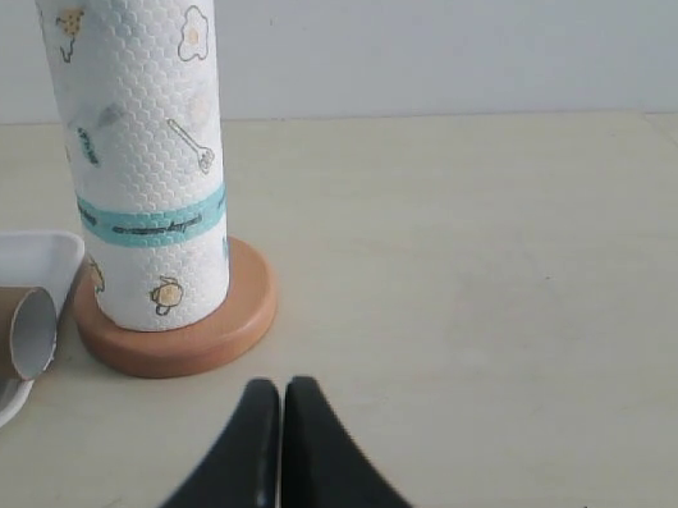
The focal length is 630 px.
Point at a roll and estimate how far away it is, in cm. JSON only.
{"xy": [128, 37], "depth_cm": 26.2}
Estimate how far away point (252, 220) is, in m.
0.51
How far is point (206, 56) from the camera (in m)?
0.29
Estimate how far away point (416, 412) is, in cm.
34.0
